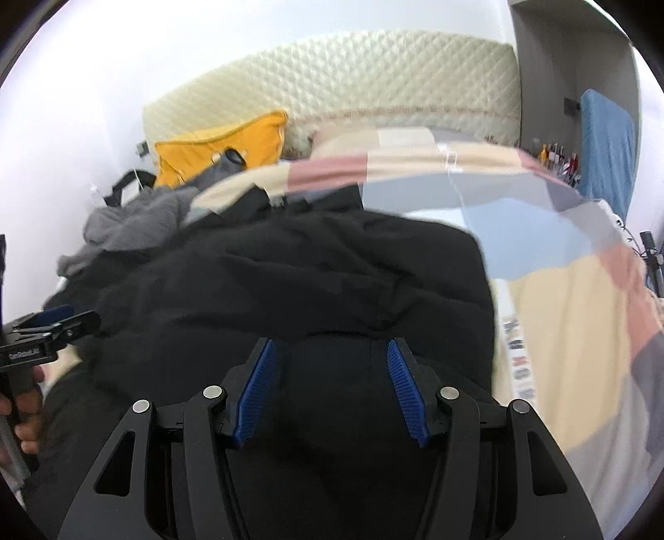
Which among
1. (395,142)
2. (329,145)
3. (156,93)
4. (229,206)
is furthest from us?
(156,93)

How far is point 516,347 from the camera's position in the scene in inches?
7.93

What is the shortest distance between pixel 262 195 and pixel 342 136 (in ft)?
1.54

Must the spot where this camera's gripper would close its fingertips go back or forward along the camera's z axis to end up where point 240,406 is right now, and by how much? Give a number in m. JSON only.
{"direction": "back", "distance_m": 0.059}

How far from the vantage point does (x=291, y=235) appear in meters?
0.19

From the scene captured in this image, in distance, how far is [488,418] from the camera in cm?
6.3

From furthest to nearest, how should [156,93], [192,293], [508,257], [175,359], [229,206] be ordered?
[156,93], [229,206], [508,257], [192,293], [175,359]

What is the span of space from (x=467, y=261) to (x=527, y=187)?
1.422ft

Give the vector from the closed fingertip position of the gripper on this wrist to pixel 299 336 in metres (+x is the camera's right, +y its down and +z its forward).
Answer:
(-0.020, 0.000, 0.028)

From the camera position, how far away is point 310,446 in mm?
120

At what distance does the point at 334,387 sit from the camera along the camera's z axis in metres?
0.13

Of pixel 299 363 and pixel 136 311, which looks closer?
pixel 299 363

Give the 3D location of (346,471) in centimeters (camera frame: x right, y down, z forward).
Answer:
(1.0, 11.1, 11.5)

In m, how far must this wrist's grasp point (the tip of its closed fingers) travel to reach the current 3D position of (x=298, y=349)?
0.03

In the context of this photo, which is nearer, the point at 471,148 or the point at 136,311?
the point at 136,311

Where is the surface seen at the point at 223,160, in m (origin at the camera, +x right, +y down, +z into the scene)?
(-0.336, -0.375, 0.712)

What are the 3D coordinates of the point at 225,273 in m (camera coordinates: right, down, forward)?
(-0.074, -0.003, 0.173)

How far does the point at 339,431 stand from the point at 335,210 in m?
0.28

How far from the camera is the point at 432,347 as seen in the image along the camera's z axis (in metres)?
0.15

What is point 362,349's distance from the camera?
14.9 centimetres

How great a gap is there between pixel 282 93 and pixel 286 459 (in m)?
1.05

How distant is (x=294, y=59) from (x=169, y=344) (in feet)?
3.35

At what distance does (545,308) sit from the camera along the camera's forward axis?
22.2cm

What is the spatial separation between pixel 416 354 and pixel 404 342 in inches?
1.84

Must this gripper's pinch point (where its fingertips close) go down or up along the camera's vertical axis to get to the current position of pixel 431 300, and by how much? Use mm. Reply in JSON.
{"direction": "up", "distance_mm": 22}

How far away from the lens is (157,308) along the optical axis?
16.4 centimetres

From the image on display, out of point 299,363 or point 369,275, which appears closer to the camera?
point 299,363
